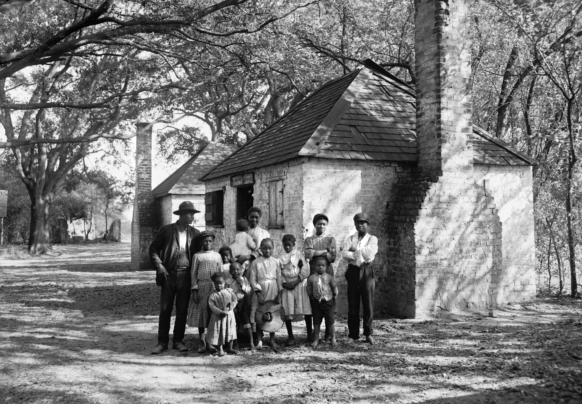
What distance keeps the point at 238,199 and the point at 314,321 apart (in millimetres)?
6836

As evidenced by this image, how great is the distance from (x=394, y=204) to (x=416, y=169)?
970 mm

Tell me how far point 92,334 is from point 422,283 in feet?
20.3

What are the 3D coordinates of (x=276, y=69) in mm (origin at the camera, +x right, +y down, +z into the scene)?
(-513, -4756, 17475)

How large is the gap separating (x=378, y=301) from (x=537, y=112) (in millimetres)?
10730

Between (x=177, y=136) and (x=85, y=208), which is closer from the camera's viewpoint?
(x=177, y=136)

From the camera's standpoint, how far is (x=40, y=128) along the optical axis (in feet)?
91.2

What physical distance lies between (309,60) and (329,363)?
15.2 meters

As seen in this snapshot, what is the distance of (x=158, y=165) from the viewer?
37503mm

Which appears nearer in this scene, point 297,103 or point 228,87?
point 297,103

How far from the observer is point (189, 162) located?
24913 millimetres

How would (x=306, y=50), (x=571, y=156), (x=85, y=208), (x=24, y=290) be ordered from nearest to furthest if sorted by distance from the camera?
(x=571, y=156) < (x=24, y=290) < (x=306, y=50) < (x=85, y=208)

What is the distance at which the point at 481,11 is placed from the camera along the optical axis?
651 inches

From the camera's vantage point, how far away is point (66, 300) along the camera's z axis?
13060 mm

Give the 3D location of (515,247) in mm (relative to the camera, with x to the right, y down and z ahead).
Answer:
(5302, 1077, 11667)

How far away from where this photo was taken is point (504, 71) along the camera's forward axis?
680 inches

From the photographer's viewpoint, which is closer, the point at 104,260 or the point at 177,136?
the point at 104,260

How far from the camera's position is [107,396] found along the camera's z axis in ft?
17.6

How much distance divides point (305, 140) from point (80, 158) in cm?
2527

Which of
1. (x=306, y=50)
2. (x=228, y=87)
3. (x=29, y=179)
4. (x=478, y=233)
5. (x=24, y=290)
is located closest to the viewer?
(x=478, y=233)

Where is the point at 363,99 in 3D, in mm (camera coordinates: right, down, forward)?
(1726, -2453, 11655)

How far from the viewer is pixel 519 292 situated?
11529 millimetres

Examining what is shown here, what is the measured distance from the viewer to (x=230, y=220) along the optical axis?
14067 mm
